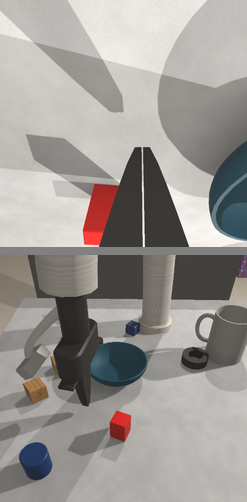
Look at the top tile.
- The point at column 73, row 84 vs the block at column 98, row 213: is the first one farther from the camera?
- no
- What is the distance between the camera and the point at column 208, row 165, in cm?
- Maybe 13.3 centimeters.
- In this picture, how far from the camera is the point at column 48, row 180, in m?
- Depth: 0.157 meters.
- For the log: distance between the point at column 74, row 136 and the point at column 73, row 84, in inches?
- Just about 1.7 inches.
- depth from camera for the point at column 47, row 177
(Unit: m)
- 0.155 meters, roughly.
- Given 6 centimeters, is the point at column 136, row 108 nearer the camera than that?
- no
